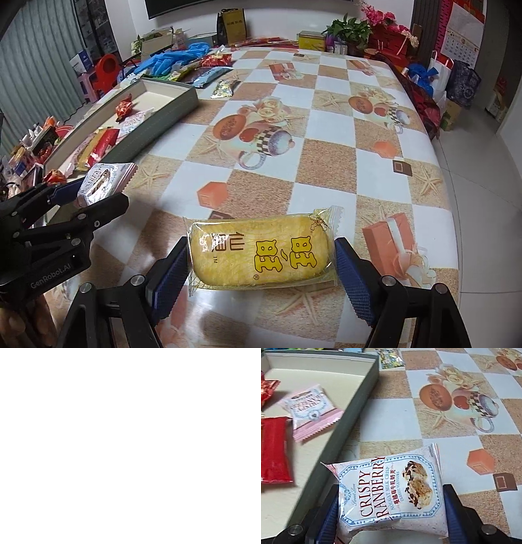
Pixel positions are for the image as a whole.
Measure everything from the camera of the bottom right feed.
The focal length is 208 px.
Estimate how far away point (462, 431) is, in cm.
21.8
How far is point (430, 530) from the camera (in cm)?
9.6
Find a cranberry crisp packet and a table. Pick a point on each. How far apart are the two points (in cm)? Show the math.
Cranberry crisp packet: at (391, 494), depth ≈ 10.2 cm
Table: at (463, 368), depth ≈ 30.5 cm
Difference in the image plane ≈ 17.9 cm
Depth difference = 30.5 - 10.2 = 20.3 cm
Total distance = √(difference in the image plane² + depth difference²) = √(17.9² + 20.3²) = 27.1 cm
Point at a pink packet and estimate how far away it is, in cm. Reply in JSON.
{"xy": [310, 411], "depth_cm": 20.1}
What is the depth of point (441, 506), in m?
0.100
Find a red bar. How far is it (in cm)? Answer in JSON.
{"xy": [273, 450], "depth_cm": 16.9}
